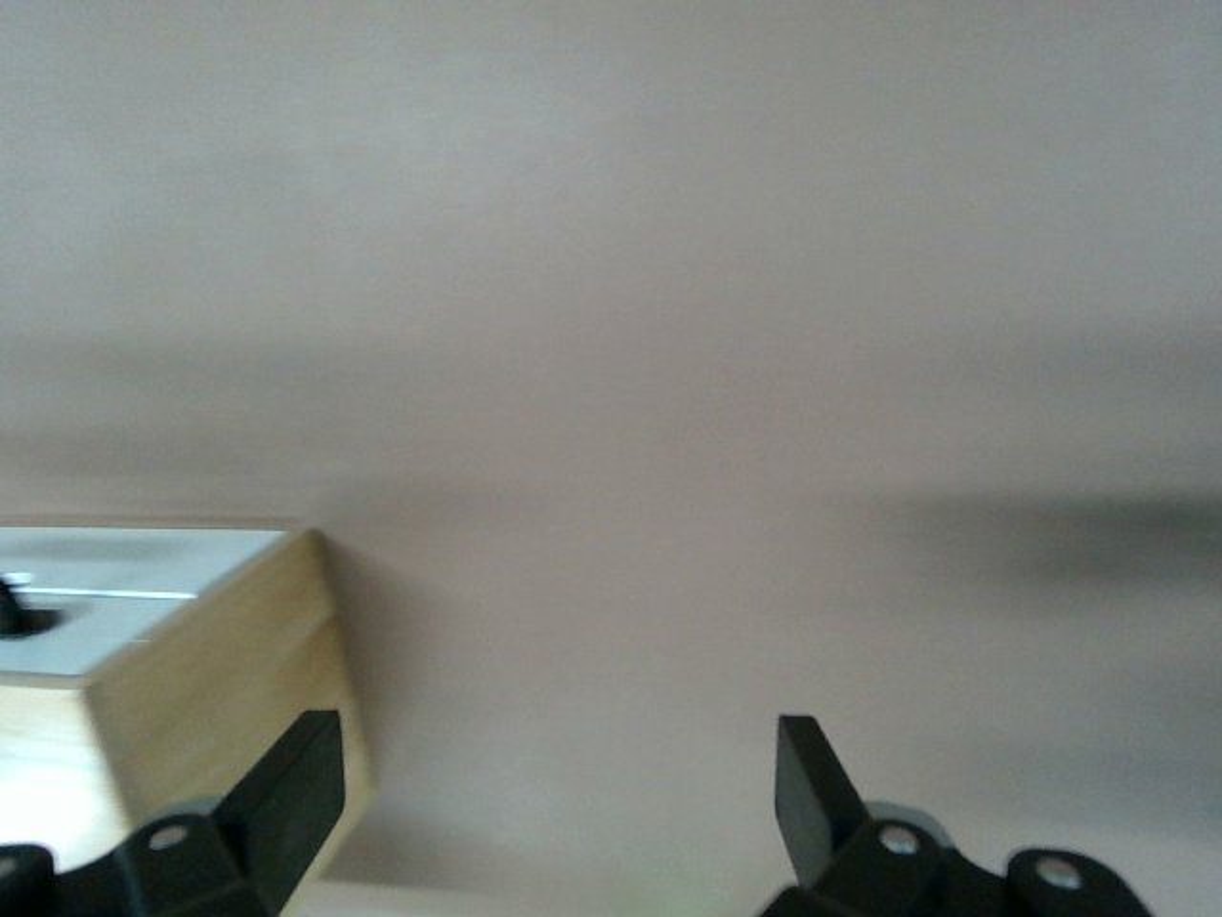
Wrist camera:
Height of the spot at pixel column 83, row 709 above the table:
20.4 centimetres
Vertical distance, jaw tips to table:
32.3 centimetres
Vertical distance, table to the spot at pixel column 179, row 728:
16.0 centimetres
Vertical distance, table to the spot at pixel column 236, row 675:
11.1 centimetres
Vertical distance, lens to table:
45.2 centimetres
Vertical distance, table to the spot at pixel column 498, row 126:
0.0 centimetres
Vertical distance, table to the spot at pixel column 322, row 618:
1.6 centimetres
